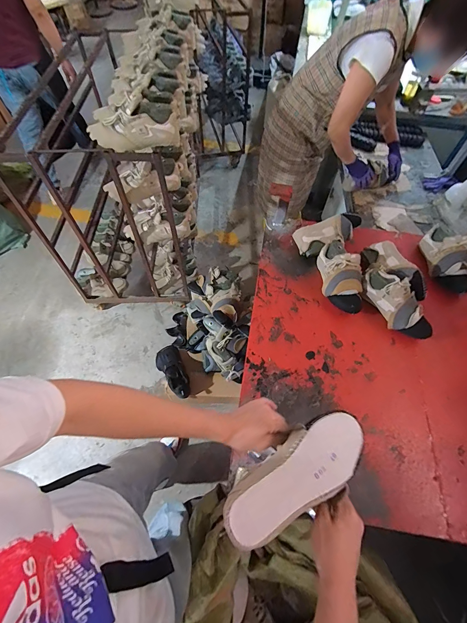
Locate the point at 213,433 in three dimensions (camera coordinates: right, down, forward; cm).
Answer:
(-3.3, 19.9, 47.4)

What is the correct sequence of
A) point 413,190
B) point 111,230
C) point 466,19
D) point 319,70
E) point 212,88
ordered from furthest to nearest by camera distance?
point 212,88, point 111,230, point 413,190, point 319,70, point 466,19

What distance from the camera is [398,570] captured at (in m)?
1.174

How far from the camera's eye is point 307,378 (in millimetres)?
849

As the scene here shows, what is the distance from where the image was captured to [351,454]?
1.474 ft

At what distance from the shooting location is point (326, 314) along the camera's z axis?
3.179 ft

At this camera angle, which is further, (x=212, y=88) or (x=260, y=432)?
(x=212, y=88)

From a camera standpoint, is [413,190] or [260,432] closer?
[260,432]

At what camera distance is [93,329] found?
176.1cm

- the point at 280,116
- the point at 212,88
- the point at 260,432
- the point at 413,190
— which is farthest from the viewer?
the point at 212,88

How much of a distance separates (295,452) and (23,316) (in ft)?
6.361

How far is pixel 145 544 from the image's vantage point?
487 millimetres

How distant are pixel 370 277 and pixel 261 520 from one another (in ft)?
2.563

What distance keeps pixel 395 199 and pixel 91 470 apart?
1.678 m

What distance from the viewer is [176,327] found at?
5.633 ft

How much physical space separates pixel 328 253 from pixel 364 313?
0.241 meters

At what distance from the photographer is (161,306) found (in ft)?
5.923

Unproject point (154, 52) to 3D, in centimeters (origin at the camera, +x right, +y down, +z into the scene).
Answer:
(-31.5, -103.2, 115.6)

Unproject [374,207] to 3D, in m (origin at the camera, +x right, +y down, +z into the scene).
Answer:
(0.680, -0.503, 1.401)

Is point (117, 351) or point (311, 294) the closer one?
point (311, 294)

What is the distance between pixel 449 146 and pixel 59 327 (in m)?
2.660

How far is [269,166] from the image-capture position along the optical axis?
1536 millimetres

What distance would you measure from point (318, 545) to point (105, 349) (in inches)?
61.93
